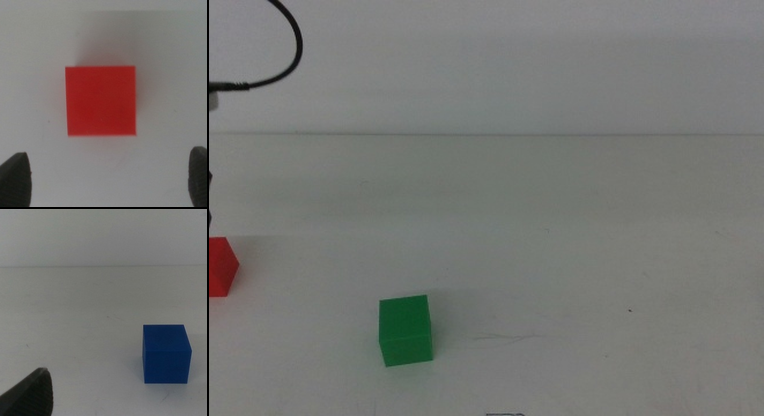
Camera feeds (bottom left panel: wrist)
How far does the camera sit from point x=81, y=278? Answer in cm. A rough figure will do. Answer: 59 cm or so.
Is it the case that the blue cube seen at x=167, y=353 lies farther from the camera than point x=6, y=285? Answer: Nope.
quick check: point x=124, y=407 or point x=119, y=345 closer to cam? Answer: The nearer one is point x=124, y=407.
